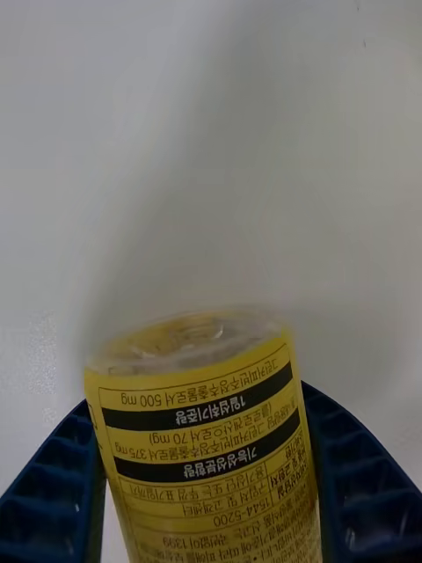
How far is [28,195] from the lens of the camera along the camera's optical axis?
5.09 inches

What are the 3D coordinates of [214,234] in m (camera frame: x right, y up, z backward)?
(0.003, 0.019, -0.135)

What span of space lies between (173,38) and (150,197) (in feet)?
0.194

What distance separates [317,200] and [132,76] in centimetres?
8.5

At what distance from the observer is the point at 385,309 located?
0.143 m

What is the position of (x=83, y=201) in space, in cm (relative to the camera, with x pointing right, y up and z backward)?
(-4.7, 3.1, -13.1)

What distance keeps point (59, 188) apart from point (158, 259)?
0.046 m

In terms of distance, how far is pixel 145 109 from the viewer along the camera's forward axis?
0.129 metres

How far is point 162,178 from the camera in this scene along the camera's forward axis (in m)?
0.132

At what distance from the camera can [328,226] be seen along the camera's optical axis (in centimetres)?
13.8

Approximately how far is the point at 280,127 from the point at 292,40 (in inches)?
1.29

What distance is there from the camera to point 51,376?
0.449 feet

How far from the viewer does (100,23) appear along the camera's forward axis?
12.5cm

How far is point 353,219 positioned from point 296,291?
37 mm

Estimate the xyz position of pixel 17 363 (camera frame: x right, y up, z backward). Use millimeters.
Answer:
(-75, -32, -135)

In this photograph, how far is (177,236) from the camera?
13.4 centimetres

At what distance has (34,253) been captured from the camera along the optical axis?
0.132m

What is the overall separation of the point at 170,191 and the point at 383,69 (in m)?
0.096
